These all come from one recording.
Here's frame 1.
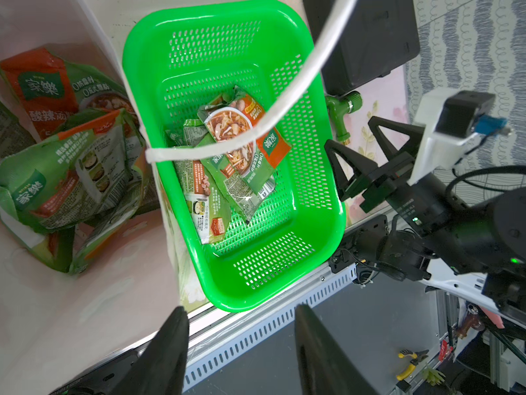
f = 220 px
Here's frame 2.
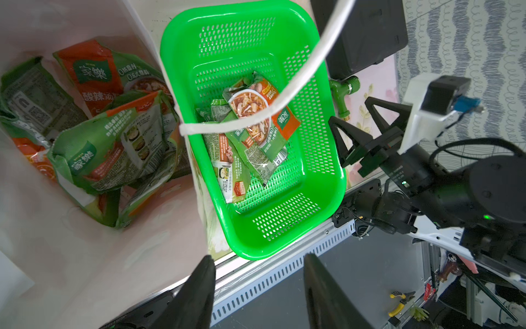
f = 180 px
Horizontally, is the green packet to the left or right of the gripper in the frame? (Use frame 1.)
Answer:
Left
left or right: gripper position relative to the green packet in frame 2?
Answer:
Right
